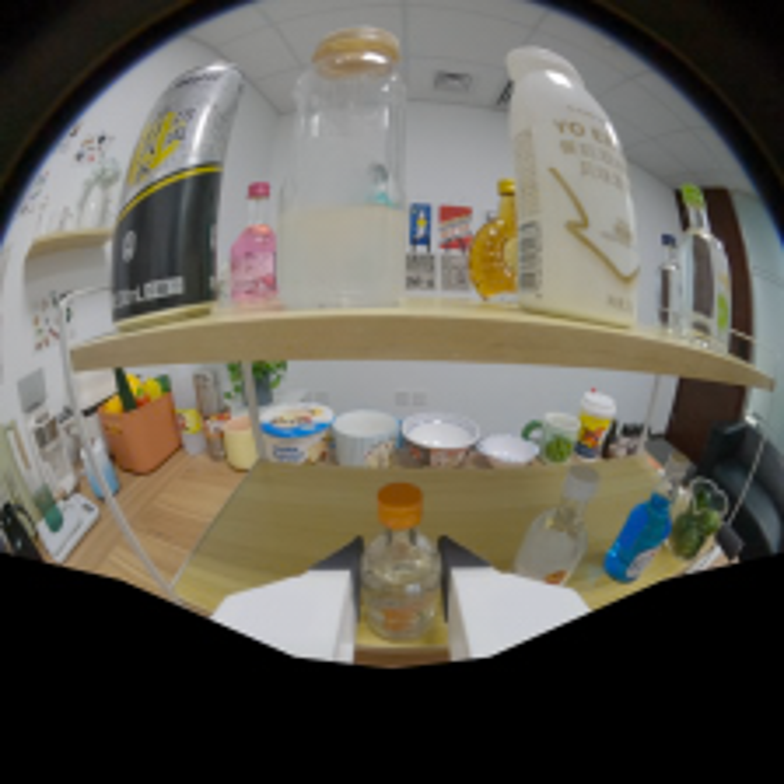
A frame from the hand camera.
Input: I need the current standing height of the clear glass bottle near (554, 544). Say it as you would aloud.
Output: Ten centimetres
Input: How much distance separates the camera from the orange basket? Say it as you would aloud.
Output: Forty-six centimetres
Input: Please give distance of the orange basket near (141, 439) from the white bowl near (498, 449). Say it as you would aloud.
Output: Seventy-four centimetres
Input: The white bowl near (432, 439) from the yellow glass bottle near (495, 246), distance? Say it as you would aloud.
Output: Forty-four centimetres
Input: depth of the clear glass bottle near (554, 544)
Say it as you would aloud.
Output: Twelve centimetres
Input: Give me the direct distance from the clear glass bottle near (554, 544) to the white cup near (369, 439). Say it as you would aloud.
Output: Forty-one centimetres
